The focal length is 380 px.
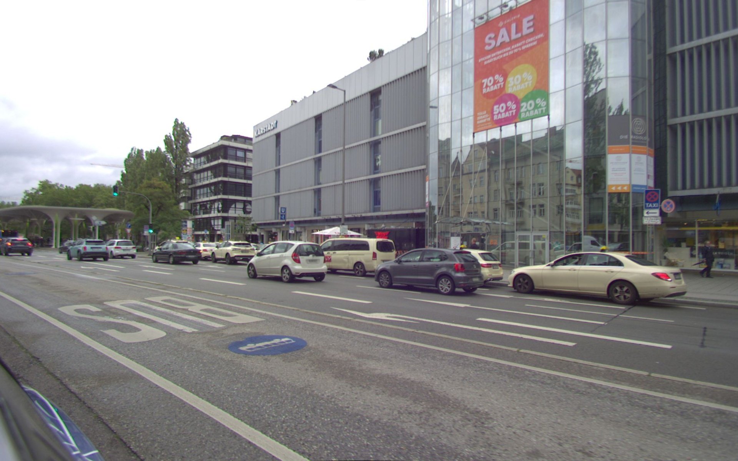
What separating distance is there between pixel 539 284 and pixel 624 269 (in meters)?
2.44

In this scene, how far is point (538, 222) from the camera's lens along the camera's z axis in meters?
23.6

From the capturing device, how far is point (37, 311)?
7445mm

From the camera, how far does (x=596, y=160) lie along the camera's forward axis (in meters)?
20.0

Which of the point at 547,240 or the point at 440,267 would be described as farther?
the point at 547,240

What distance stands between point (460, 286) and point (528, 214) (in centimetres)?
1515

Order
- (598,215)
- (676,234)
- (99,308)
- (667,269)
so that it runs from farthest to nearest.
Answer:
(676,234) → (598,215) → (667,269) → (99,308)

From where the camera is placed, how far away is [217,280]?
646 inches

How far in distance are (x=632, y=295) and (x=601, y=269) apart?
0.97 meters

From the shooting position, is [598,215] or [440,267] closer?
[440,267]

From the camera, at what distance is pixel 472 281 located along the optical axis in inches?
439

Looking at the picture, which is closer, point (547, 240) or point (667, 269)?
point (667, 269)

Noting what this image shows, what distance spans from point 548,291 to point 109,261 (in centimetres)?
2813

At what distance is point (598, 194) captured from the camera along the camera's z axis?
757 inches

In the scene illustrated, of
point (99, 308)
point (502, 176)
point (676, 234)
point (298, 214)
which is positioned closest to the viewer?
point (99, 308)

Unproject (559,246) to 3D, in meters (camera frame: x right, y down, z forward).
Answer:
(10.59, 0.88, 20.68)

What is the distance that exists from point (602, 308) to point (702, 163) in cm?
1737

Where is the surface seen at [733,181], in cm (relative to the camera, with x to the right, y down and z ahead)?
(1934, -243, 2004)

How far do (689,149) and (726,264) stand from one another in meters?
6.60

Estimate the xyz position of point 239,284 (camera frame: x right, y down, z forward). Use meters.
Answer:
(-4.80, 2.08, 14.89)

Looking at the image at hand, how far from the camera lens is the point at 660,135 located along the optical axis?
2178cm

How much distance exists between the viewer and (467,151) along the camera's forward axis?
2569cm

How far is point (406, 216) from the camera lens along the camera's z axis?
3809cm
